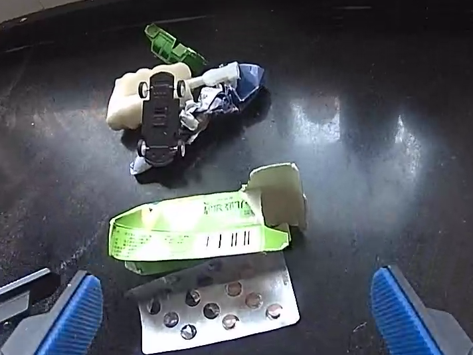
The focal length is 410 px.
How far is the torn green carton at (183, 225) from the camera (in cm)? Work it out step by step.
Real size ≈ 12.9 cm
Edge pixels: (108, 241), (305, 201)
Size in pixels = √((305 − 108)² + (241 − 201)²) = 201 px
Distance = focal length × real size / size in pixels = 410 × 12.9 / 201 = 26.3 cm
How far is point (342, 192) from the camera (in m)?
0.294
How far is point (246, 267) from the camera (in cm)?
27.9
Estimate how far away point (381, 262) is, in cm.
26.1
